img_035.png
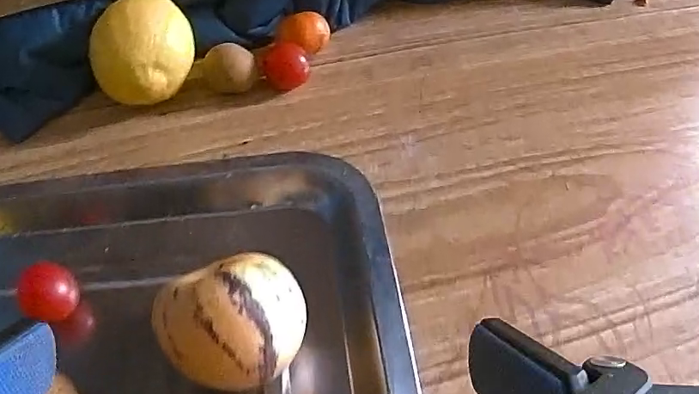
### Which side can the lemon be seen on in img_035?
left

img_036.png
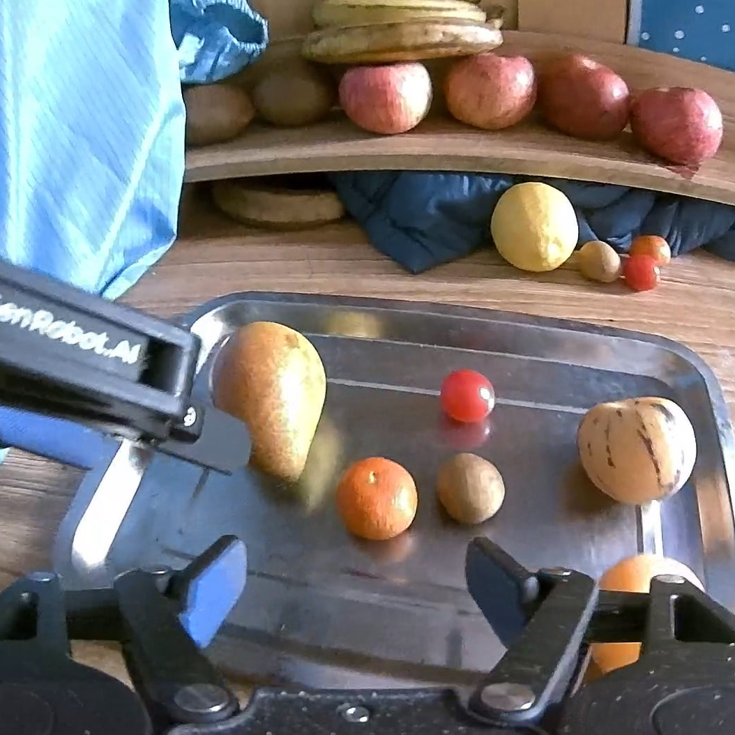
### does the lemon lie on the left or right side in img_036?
right

